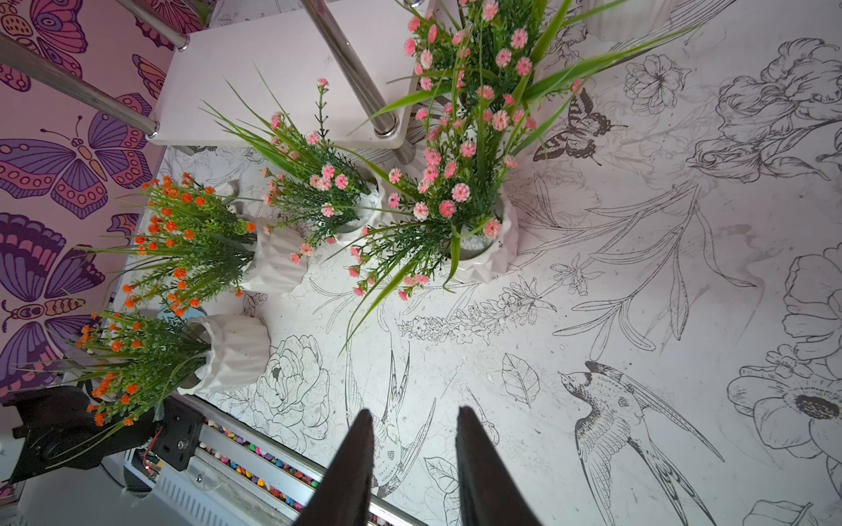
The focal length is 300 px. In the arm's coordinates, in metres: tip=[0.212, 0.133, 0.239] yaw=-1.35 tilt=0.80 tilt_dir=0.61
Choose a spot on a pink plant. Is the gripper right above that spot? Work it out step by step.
Pink plant: pixel (460, 192)
Where the gripper would land: (498, 371)
Offset right in the image ≈ 0.002 m
Offset up in the image ≈ 0.110 m
Image right, in the arm's axes = (cos(yaw), sin(yaw)) = (cos(-1.35), sin(-1.35)) = (0.219, -0.976)
Image up, in the arm's axes = (-sin(yaw), cos(yaw)) = (0.976, 0.219)
Move = offset right * image right + offset up * image up = 0.002 * (0.219, -0.976) + 0.110 * (0.976, 0.219) = (0.108, 0.022) m
Target = tip + move = (0.212, 0.133) + (0.108, 0.022) = (0.320, 0.155) m
Length of the move = sqrt(0.108^2 + 0.022^2) = 0.110 m
Lined up (within 0.02 m)? 0.110 >= 0.02, so no
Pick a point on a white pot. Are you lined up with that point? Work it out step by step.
White pot: pixel (238, 335)
Where the gripper would land: (498, 371)
Offset right in the image ≈ -0.313 m
Offset up in the image ≈ 0.032 m
Image right, in the arm's axes = (cos(yaw), sin(yaw)) = (cos(-1.35), sin(-1.35)) = (0.219, -0.976)
Image up, in the arm's axes = (-sin(yaw), cos(yaw)) = (0.976, 0.219)
Move = offset right * image right + offset up * image up = -0.313 * (0.219, -0.976) + 0.032 * (0.976, 0.219) = (-0.037, 0.312) m
Target = tip + move = (0.212, 0.133) + (-0.037, 0.312) = (0.175, 0.445) m
Length of the move = sqrt((-0.037)^2 + 0.312^2) = 0.314 m
Lined up (within 0.02 m)? 0.314 >= 0.02, so no
